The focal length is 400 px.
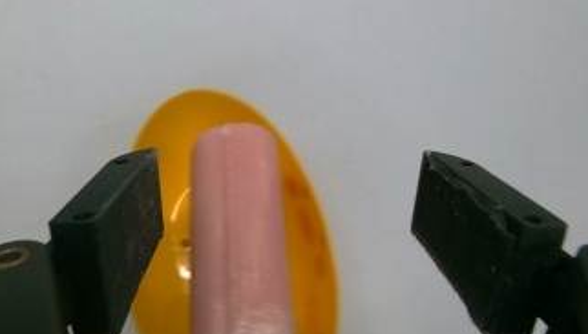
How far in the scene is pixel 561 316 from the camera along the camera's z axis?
7.2cm

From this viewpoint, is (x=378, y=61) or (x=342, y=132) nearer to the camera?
(x=342, y=132)

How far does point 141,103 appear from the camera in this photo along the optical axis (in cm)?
22.0

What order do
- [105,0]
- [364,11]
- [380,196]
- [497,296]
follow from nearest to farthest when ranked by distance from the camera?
[497,296] < [380,196] < [105,0] < [364,11]

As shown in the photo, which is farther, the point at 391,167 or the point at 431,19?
the point at 431,19

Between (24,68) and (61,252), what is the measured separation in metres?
0.200

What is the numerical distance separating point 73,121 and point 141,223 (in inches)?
5.90

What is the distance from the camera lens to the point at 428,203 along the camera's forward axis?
0.105 m

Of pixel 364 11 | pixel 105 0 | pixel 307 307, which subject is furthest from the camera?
pixel 364 11

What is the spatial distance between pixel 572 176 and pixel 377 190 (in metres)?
0.119

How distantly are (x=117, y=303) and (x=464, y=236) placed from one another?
0.249ft

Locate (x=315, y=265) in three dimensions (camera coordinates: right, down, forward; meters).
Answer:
(0.008, 0.037, 0.146)

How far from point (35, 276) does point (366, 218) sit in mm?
167

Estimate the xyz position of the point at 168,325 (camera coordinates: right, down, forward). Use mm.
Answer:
(-46, 58, 139)

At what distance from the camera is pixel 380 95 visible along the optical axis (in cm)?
24.8

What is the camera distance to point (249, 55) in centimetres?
24.7

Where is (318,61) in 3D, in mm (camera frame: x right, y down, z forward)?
(15, -66, 253)

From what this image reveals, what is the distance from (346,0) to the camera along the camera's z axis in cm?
28.2

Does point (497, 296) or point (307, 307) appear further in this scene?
point (307, 307)

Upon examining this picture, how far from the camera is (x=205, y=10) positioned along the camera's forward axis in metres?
0.258

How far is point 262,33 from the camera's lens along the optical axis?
10.08 inches

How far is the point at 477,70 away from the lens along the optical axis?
0.887ft

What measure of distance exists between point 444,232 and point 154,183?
0.240 ft
